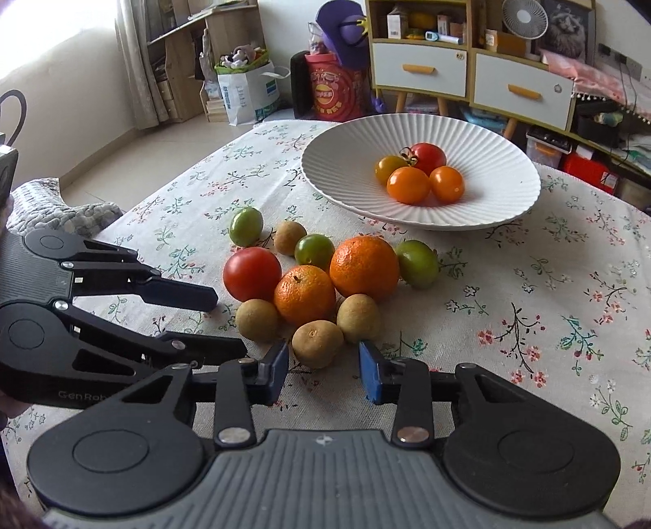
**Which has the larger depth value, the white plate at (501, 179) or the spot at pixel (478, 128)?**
The spot at pixel (478, 128)

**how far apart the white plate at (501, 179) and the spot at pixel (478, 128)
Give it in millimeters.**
Around 83 millimeters

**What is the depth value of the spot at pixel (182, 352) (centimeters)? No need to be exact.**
Around 13 centimeters

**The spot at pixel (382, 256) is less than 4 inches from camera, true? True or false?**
False

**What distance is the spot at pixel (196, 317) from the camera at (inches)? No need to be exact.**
Around 8 inches

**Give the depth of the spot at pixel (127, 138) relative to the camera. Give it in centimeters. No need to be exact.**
Around 172 centimeters

